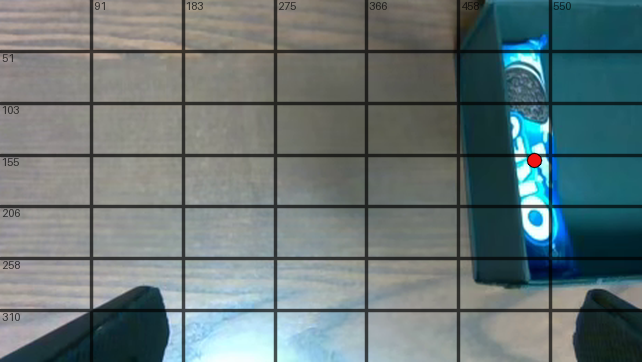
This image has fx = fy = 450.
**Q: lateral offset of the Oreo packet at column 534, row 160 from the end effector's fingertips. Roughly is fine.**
0.12m to the right to line up with the Oreo packet at column 534, row 160.

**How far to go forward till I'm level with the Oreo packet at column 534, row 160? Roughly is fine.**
The Oreo packet at column 534, row 160 is 0.21m ahead.

